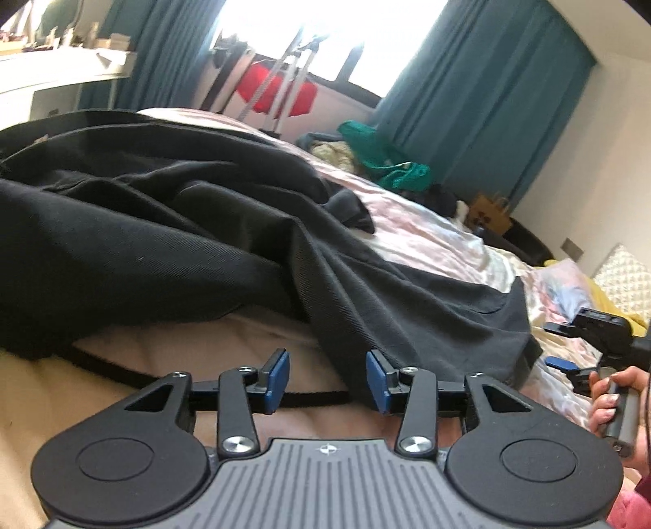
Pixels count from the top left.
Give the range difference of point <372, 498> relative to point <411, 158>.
Estimated -5.9 ft.
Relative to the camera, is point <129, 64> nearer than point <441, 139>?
Yes.
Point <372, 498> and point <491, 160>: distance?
About 7.6 ft, straight-line.
